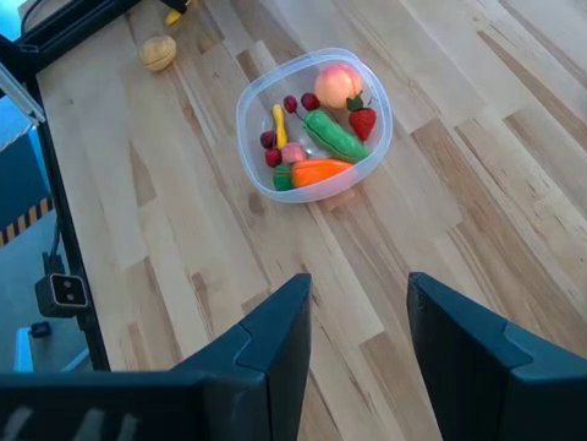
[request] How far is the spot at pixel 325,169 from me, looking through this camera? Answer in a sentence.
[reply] It's 44.3 centimetres away.
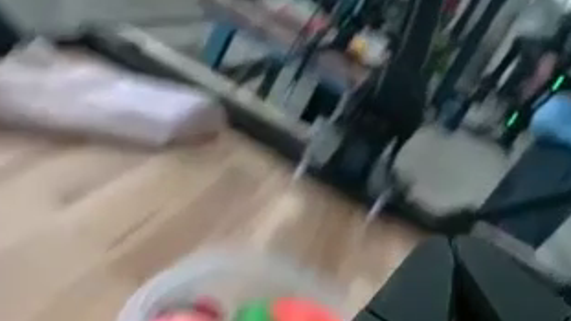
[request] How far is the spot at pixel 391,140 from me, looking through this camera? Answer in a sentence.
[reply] It's 74.3 centimetres away.
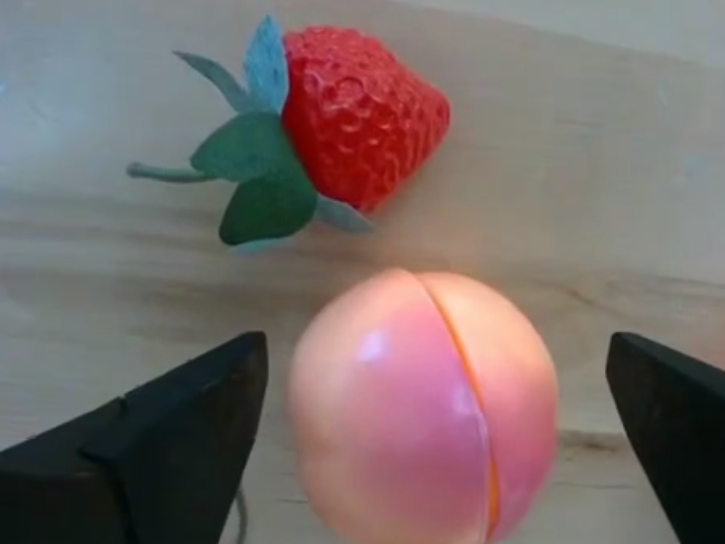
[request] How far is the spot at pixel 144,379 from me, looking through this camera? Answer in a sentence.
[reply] It's 12.2 centimetres away.
